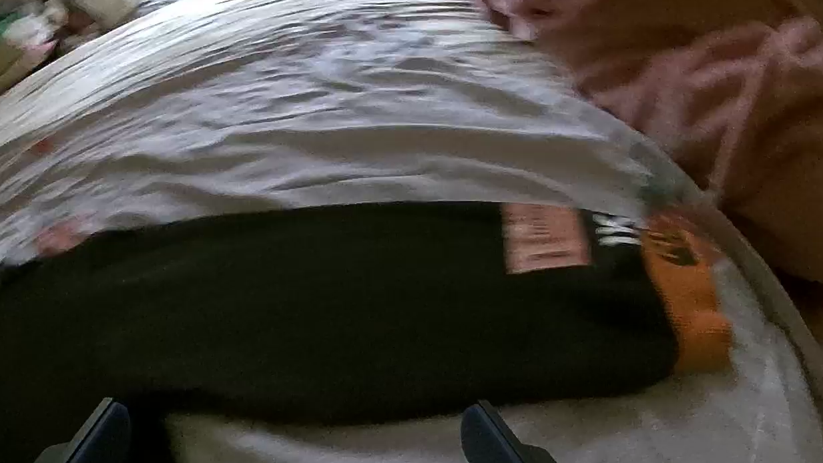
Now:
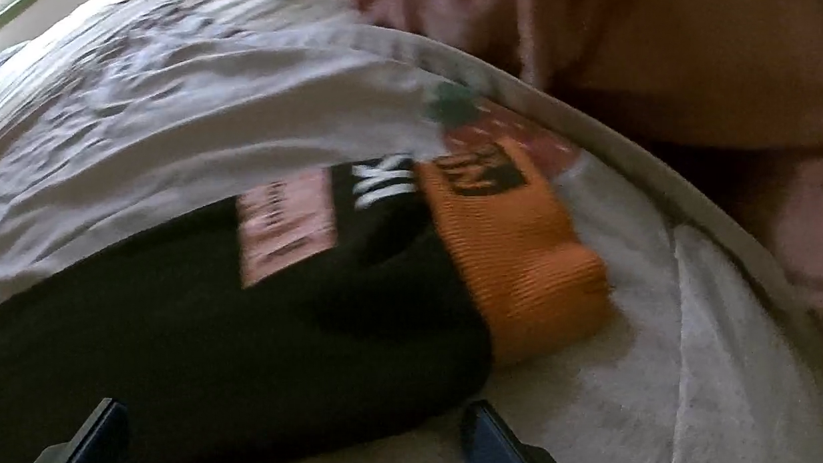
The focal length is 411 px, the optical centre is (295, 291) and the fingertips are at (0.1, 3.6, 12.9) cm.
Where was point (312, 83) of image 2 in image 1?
[557, 139]
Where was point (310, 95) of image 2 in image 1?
[552, 146]
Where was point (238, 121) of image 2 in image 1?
[490, 143]
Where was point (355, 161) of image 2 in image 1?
[593, 210]
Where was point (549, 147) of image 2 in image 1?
[706, 245]
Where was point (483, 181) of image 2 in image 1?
[672, 254]
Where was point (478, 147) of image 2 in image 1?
[667, 230]
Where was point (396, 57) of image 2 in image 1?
[616, 142]
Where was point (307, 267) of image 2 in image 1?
[567, 272]
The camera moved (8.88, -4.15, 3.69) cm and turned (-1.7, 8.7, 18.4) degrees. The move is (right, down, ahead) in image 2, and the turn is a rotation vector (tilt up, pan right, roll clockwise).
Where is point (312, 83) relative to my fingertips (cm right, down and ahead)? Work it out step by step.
Same point in image 1: (557, 139)
Lens distortion: too large to triangulate
Estimated depth ≈ 20.0 cm
Right of the camera ≈ 0.9 cm
Down from the camera ≈ -11.1 cm
From the fingertips = (right, down, depth) − fingertips = (0.9, -11.1, 20.0) − (0.1, 3.6, 12.9) = (0.8, -14.7, 7.1) cm
Between the fingers? no
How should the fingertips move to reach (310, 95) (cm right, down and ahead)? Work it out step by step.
Same point in image 1: (552, 146)
Lens distortion: too large to triangulate
Estimated depth ≈ 19.9 cm
Right of the camera ≈ 0.8 cm
Down from the camera ≈ -10.4 cm
From the fingertips = (right, down, depth) − fingertips = (0.8, -10.4, 19.9) − (0.1, 3.6, 12.9) = (0.7, -14.0, 7.0) cm
Between the fingers? no
